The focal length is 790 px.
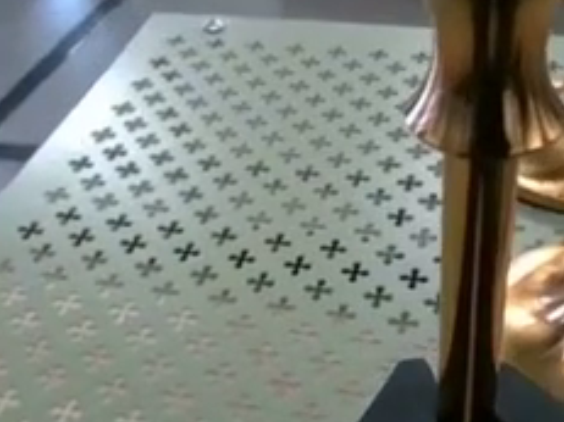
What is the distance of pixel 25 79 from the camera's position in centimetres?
220.8

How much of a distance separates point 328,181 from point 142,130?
0.064 meters

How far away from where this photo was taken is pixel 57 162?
9.88 inches

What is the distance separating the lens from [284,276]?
207mm

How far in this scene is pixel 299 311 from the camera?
0.649 feet

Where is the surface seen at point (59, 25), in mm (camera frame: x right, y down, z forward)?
(-616, -521, 2405)

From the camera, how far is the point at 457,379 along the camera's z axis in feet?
0.291

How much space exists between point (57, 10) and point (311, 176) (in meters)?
2.390

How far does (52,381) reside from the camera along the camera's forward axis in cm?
19.1

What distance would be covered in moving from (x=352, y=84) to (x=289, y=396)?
0.124 meters

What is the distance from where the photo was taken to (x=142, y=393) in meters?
0.185

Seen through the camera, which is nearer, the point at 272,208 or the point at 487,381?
the point at 487,381

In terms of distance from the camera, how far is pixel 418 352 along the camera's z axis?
0.185m

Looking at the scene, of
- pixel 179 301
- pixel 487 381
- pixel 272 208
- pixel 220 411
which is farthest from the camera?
pixel 272 208

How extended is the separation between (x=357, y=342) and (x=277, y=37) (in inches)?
5.50

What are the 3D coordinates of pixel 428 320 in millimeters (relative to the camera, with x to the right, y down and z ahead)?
(36, 27, 192)

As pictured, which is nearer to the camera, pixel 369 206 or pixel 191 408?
pixel 191 408
